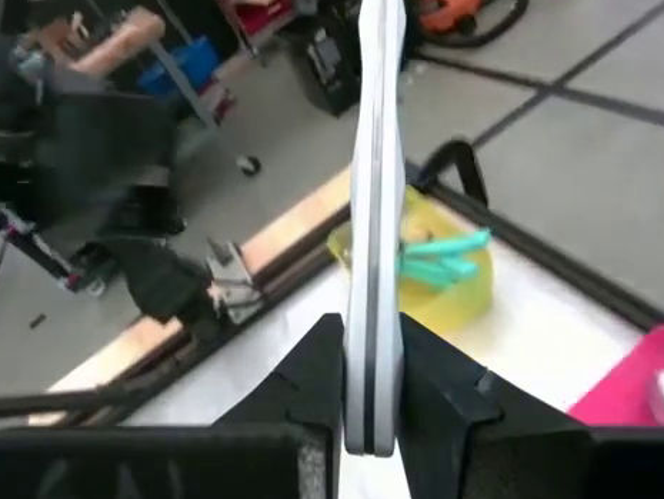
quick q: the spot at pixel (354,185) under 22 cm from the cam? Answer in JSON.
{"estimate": true}

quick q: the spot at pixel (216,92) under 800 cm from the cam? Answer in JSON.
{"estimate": true}

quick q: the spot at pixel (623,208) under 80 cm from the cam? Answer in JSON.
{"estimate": false}

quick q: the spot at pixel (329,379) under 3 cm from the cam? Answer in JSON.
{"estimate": false}

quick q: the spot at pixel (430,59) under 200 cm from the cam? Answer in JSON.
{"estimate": false}

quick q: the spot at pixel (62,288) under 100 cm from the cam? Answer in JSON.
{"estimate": false}

